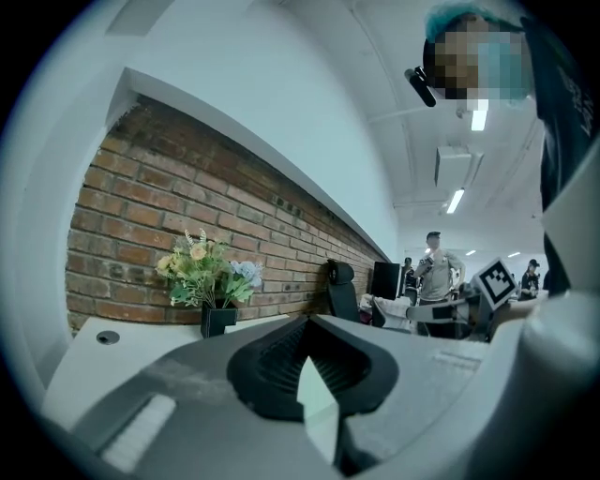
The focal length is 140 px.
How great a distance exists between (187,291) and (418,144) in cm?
302.6

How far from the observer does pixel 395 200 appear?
3.179 m

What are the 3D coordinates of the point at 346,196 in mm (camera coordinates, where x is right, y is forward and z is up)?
(279, 887, 300)

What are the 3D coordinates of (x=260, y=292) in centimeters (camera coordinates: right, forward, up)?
(-19.4, 58.7, -22.3)

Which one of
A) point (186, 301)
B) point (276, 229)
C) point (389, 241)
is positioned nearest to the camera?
point (186, 301)

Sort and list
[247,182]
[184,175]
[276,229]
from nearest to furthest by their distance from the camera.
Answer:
1. [184,175]
2. [247,182]
3. [276,229]

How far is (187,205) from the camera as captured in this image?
369 mm

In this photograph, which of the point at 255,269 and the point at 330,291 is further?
the point at 330,291

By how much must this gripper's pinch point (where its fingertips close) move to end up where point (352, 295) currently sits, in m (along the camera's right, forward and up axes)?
(0.354, 0.888, -0.357)

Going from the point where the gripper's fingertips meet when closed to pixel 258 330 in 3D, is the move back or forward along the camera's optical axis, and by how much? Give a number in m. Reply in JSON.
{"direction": "back", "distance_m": 0.028}

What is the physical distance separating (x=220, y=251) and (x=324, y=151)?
0.692m

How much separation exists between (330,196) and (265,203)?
1.156 feet

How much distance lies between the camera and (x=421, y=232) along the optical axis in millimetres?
3372

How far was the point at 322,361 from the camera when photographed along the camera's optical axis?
0.084 m

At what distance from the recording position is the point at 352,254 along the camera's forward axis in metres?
1.383

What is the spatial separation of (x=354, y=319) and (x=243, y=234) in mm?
883

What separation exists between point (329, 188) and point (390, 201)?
2500 millimetres

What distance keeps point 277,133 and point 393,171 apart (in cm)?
290.9

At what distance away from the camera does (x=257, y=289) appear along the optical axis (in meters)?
0.577

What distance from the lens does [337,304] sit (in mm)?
728

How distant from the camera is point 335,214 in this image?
1073mm

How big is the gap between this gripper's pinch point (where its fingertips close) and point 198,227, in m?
0.473

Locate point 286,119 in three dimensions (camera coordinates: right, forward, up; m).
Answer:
(-0.071, 0.459, 0.491)

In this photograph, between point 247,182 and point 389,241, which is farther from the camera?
point 389,241

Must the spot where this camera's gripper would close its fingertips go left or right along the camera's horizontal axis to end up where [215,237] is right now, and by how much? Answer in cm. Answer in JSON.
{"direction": "left", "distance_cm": 32.0}

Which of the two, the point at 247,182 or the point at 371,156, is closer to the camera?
the point at 247,182

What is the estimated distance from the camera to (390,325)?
1.333 m
